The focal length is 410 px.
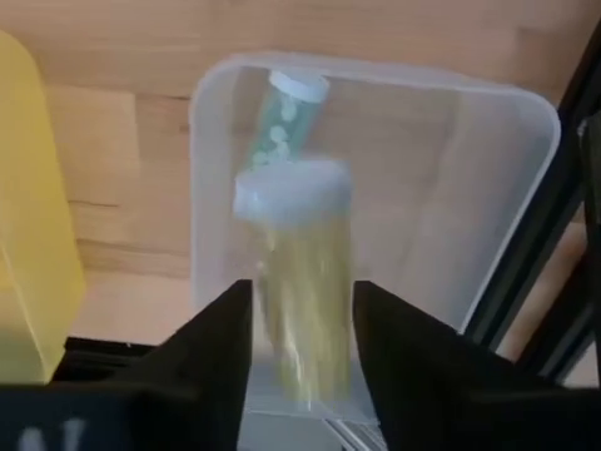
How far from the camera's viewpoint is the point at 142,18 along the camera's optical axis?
0.588ft

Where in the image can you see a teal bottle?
(288, 113)

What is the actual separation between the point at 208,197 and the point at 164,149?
0.116ft

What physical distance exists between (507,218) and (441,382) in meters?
0.199

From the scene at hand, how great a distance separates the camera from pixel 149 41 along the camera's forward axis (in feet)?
0.605

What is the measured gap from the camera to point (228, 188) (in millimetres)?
226

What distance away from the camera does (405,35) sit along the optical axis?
0.187 m

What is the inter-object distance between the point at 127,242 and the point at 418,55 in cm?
19.1

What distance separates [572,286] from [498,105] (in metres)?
0.129

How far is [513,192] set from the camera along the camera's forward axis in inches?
9.00

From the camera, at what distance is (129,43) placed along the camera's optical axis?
0.605ft

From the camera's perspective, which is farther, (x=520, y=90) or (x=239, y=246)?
(x=239, y=246)

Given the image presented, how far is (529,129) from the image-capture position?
211mm

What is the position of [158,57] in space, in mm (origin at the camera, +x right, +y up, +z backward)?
(-68, 80, -188)

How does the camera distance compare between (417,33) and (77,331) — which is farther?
(77,331)

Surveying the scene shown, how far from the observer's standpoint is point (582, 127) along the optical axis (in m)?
0.188

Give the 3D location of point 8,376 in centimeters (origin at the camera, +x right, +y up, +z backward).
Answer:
(-15.5, -8.0, -20.2)

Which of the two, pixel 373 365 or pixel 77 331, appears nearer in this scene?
pixel 373 365

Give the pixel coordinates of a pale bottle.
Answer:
[302, 301]
